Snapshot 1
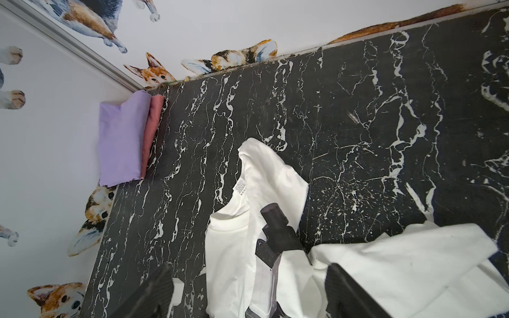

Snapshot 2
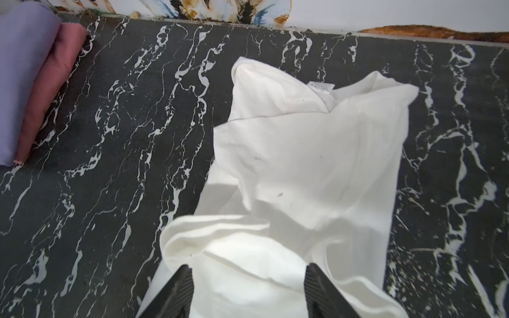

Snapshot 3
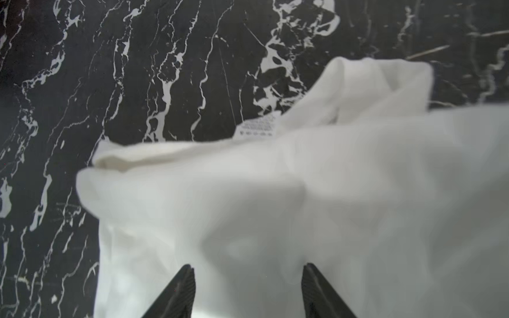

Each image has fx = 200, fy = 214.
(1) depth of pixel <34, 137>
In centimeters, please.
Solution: 20.1 cm
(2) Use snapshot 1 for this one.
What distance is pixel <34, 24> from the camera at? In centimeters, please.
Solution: 47.2 cm
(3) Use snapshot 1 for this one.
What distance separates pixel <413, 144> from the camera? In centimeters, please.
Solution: 30.2 cm
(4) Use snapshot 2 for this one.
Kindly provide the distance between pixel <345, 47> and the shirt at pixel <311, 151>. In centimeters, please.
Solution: 16.6 cm
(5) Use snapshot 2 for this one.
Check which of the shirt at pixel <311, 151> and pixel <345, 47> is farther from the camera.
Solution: Pixel <345, 47>
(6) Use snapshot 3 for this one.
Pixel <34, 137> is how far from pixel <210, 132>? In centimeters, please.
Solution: 19.9 cm
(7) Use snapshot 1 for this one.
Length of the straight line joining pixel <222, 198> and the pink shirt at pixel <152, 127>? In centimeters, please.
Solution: 31.9 cm
